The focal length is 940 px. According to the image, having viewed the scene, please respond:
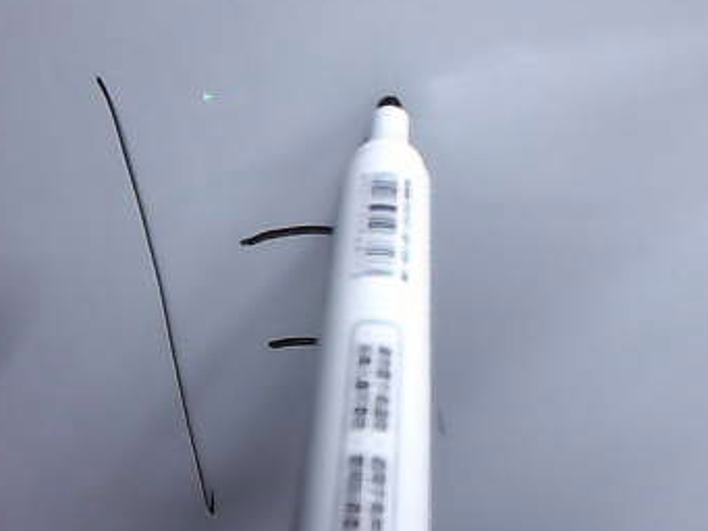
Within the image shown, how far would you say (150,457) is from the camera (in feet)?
0.908

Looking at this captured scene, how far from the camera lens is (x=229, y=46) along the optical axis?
19.1 cm

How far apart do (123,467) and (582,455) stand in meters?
0.146

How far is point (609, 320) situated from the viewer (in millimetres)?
179

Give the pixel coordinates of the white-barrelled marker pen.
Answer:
[370, 403]

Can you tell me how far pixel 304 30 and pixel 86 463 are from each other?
0.170m

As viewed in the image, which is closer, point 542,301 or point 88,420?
point 542,301

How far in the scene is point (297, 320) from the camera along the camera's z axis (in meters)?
0.220

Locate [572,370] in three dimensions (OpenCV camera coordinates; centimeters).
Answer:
(4.4, 2.1, 18.9)

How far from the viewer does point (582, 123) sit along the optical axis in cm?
16.1

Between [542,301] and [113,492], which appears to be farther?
[113,492]

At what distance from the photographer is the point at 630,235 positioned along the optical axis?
0.168 m

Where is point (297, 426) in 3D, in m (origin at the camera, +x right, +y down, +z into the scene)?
(-0.014, 0.040, 0.239)

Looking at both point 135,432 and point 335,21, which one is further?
point 135,432

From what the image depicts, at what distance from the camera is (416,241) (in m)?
0.133

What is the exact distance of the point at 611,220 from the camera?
16.8 centimetres

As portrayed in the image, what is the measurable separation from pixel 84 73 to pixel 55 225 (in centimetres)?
4.7
